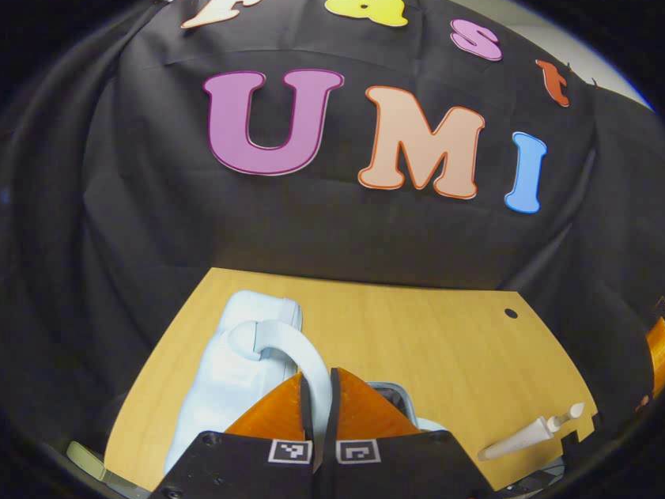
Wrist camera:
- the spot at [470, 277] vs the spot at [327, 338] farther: the spot at [470, 277]
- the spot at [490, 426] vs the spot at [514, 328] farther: the spot at [514, 328]
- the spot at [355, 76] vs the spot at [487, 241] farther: the spot at [487, 241]
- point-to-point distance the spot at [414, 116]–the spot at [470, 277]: 584 millimetres
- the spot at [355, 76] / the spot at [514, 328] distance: 878 millimetres
